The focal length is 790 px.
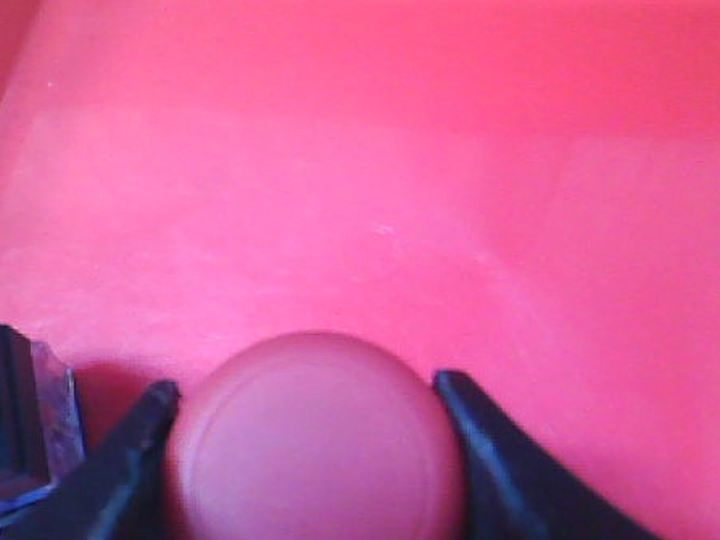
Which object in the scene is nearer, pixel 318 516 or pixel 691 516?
pixel 318 516

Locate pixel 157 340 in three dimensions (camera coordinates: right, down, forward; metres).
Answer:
(-0.050, 0.017, 0.193)

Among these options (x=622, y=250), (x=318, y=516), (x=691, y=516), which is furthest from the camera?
(x=622, y=250)

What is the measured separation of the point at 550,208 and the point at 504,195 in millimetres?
11

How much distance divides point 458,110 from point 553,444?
0.09 meters

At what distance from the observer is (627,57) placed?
21.8cm

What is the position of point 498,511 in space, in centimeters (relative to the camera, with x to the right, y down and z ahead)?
(1.4, 2.5, 8.5)

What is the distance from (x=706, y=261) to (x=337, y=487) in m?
0.13

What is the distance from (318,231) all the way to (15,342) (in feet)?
0.25

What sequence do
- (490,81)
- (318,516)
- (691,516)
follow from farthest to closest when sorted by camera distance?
(490,81) → (691,516) → (318,516)

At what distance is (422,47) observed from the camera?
224 mm

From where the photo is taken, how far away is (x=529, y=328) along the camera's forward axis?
190 mm

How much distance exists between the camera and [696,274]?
19.4 cm

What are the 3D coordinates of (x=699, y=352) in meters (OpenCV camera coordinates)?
(0.076, 0.018, 0.186)

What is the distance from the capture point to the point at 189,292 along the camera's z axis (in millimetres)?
198

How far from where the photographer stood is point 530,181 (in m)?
0.20

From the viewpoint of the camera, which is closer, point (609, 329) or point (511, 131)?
point (609, 329)

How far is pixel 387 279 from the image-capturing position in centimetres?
19.7

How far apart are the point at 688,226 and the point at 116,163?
0.15m

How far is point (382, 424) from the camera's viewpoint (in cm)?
9.7

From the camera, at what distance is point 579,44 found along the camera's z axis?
22.1cm

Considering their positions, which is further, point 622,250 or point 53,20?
point 53,20

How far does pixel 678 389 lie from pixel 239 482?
0.12m
